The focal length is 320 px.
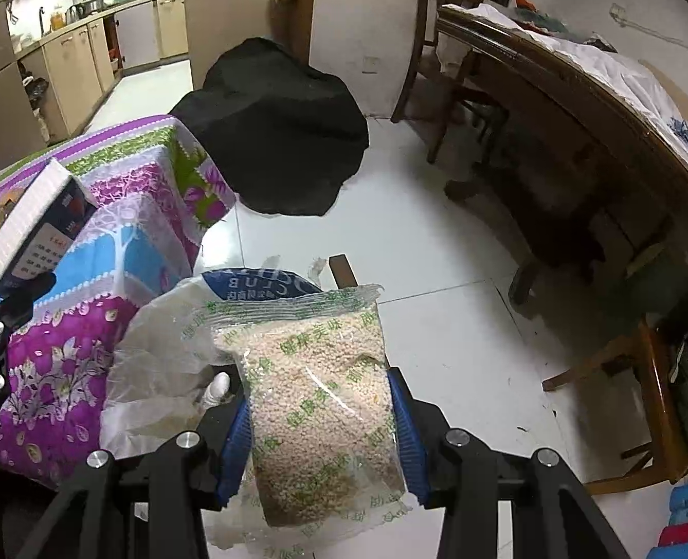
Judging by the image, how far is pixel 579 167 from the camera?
0.491 meters

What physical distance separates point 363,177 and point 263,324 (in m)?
1.157

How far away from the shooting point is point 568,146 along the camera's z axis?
0.492 m

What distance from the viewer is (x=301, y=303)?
11.6 centimetres

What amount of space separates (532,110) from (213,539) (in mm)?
864

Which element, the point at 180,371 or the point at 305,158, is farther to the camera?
the point at 305,158

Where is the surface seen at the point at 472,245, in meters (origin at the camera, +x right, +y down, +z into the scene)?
(0.454, -0.124, 1.044)

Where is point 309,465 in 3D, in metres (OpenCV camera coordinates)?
(-0.010, 0.060, 0.089)

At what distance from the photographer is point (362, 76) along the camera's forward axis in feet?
4.326

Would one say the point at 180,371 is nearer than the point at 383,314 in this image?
Yes

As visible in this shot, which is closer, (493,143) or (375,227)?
(375,227)

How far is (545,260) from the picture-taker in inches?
31.96

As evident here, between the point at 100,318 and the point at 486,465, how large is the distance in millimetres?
297

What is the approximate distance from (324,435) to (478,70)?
0.929 meters

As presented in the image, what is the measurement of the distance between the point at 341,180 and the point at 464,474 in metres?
1.141

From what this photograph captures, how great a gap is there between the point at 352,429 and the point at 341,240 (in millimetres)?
893

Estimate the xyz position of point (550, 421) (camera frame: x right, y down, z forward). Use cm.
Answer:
(61.3, 39.6, 70.5)

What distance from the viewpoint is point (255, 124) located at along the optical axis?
93.6 centimetres

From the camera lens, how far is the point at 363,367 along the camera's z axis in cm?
10.5

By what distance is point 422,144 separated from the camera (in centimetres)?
142.0

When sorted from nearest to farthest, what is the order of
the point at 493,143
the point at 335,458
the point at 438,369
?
the point at 335,458 < the point at 438,369 < the point at 493,143

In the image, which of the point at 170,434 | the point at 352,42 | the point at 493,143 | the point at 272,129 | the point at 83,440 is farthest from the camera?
the point at 493,143

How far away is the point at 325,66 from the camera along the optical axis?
122.2 centimetres
